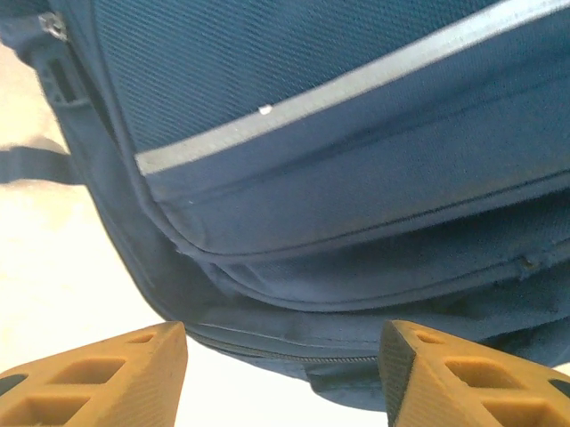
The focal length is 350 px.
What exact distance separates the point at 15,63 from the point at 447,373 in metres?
0.328

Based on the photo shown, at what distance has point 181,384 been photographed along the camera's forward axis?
0.093 metres

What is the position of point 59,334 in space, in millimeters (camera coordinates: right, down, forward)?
(-165, 88, 250)

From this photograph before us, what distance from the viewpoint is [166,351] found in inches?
3.16

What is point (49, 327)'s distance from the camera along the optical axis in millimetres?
252

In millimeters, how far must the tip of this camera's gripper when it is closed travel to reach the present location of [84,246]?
208

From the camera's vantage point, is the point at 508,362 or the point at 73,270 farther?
the point at 73,270

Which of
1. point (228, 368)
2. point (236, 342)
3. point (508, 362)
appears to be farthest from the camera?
point (228, 368)

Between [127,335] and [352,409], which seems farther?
[352,409]

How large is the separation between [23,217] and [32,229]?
0.012 metres

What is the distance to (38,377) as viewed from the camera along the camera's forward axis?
0.208 ft

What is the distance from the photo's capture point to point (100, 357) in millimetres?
71

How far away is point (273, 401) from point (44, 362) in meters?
0.170

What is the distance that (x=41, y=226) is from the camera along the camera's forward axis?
0.252 m

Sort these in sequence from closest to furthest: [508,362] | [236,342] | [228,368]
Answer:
1. [508,362]
2. [236,342]
3. [228,368]

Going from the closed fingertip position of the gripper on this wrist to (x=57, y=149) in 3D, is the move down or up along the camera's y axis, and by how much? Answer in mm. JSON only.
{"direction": "up", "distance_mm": 81}

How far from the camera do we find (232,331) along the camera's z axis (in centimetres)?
15.7

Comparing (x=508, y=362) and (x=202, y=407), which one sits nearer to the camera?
(x=508, y=362)

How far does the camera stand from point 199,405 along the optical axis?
0.223m

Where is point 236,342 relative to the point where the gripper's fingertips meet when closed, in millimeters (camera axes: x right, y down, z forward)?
(-24, 23, 64)

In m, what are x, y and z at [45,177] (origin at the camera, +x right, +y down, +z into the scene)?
(-0.173, -0.025, 0.247)

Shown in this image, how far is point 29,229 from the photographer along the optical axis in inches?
10.03

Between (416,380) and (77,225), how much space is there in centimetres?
24.7

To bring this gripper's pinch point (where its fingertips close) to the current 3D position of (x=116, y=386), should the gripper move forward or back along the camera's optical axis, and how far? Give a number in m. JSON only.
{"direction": "back", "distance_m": 0.033}

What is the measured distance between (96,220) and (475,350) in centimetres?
24.1

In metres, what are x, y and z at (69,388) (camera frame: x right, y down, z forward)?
(-0.038, 0.031, 0.060)

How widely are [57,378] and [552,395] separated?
0.290 feet
